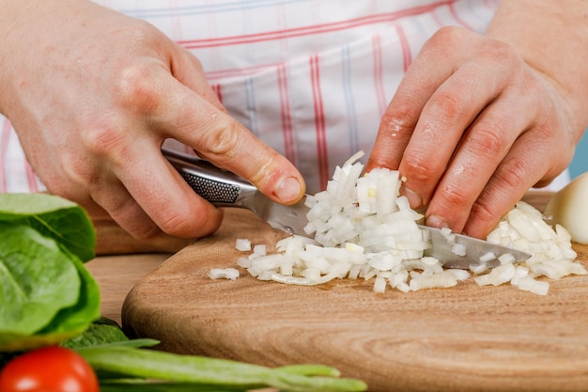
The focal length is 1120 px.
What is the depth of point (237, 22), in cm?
69.9
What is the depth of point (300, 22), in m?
0.704
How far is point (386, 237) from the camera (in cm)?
57.4
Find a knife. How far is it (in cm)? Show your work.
Position in the image: (297, 213)
Endpoints: (162, 151), (525, 258)
Apparent size = √((525 − 162)² + (258 − 151)²) = 378 px
True size ≈ 21.0 cm
Depth = focal length × true size ÷ apparent size = 1120 × 21.0 ÷ 378 = 62.2 cm
